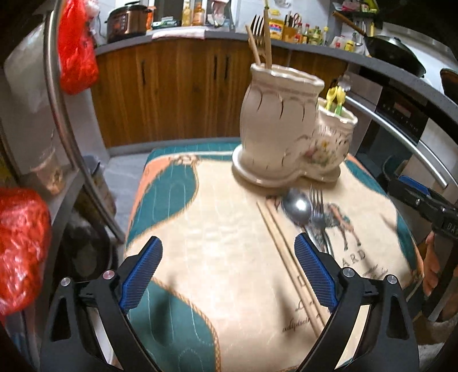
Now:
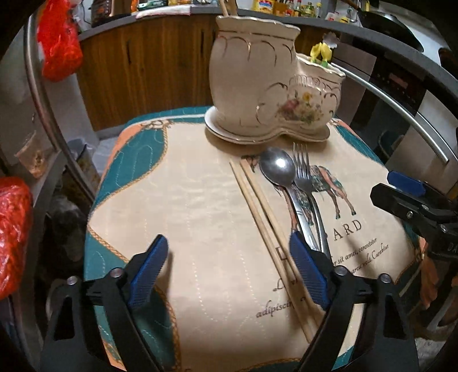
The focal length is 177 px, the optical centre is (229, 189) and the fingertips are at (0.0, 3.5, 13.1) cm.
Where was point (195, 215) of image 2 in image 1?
[230, 251]
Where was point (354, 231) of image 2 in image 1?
[359, 260]
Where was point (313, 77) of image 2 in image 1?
[331, 126]
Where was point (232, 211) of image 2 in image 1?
[261, 247]
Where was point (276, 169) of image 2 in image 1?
[296, 210]
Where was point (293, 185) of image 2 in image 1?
[310, 223]
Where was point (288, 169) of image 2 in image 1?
[306, 210]
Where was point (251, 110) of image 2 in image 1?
[278, 158]
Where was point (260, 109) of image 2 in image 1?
[285, 157]
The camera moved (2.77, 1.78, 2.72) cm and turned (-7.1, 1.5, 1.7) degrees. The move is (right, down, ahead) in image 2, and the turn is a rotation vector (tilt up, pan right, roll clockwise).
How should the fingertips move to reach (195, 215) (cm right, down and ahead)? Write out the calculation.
In image 1: (230, 251)
Lens distortion: small
With the camera's turn undone = (230, 251) rotated by (7.1, -1.5, -1.7) degrees = (227, 227)
Disparity in x = 227 − 195 = 32 px
Pixels from centre = 227 − 229 = -2 px
Depth = (focal length × move right − pixels from centre × move ahead) / disparity = (177 × 2.77 − (-2) × 2.72) / 32 = (490.29 − (-5.44)) / 32 = 495.73 / 32 = 15.5 cm
Right of the camera = (x − centre x) × depth / focal length = (195 − 229) × 15.5 / 177 = -3.0 cm
Down from the camera = (y − centre y) × depth / focal length = (215 − 189) × 15.5 / 177 = 2.3 cm
Offset = (right, down, depth) − fingertips = (-3.0, 2.3, 15.5) − (0.0, 3.5, 13.1) = (-3.0, -1.2, 2.4) cm
Between the fingers? no
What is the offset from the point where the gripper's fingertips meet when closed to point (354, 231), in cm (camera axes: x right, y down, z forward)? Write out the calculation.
In image 1: (359, 260)
Lens distortion: too large to triangulate
Depth ≈ 14.9 cm
Right of the camera ≈ 13.3 cm
Down from the camera ≈ 4.5 cm
Offset = (right, down, depth) − fingertips = (13.3, 4.5, 14.9) − (0.0, 3.5, 13.1) = (13.3, 1.0, 1.8) cm
Between the fingers? no
